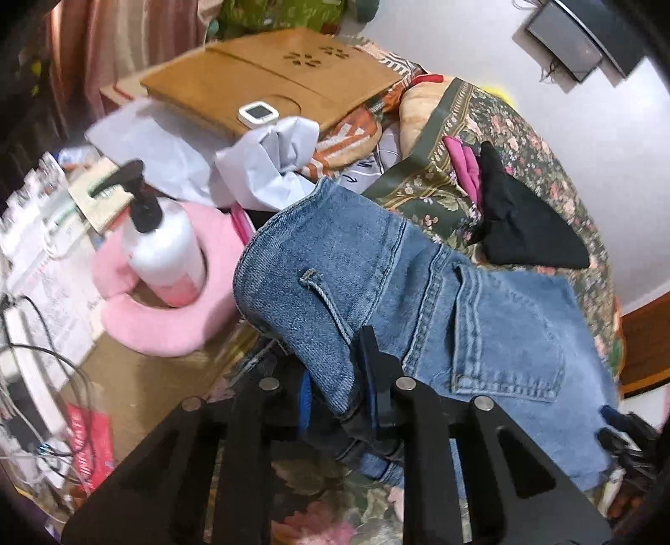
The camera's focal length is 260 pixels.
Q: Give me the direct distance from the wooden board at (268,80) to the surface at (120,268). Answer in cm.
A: 34.6 cm.
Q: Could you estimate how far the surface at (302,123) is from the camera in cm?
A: 26.2 cm.
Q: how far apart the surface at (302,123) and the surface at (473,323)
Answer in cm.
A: 26.7 cm.
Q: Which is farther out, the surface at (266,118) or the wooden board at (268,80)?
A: The wooden board at (268,80).
